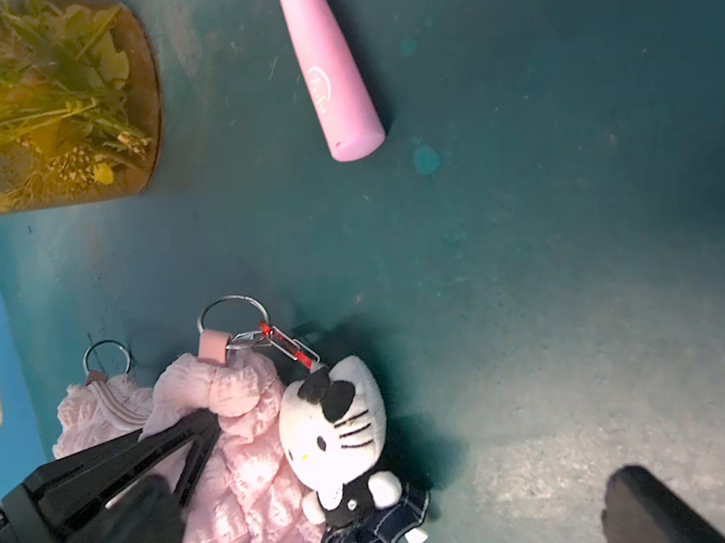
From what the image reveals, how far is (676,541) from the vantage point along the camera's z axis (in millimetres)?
67

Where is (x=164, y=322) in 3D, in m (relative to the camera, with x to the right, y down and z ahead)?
(-0.165, 0.038, 0.389)

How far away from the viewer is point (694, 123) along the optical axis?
5.18 inches

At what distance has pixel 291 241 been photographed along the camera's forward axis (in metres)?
0.264

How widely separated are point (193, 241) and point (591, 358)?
0.274 meters

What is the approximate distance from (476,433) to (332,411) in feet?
0.216

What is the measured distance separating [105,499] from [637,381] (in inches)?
8.69

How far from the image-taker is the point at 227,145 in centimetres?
28.8

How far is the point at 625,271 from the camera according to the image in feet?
0.499

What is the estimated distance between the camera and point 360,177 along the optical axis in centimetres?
22.1

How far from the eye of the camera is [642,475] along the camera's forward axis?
0.282 feet

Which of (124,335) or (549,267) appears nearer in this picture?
(549,267)

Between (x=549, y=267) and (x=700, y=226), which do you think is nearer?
(x=700, y=226)

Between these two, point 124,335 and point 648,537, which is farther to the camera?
point 124,335

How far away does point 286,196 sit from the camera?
261 mm

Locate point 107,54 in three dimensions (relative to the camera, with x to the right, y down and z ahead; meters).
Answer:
(-0.175, -0.140, 0.311)

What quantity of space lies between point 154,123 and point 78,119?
48mm

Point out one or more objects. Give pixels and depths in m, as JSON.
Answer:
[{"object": "decoration", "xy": [335, 424], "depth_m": 0.212}]
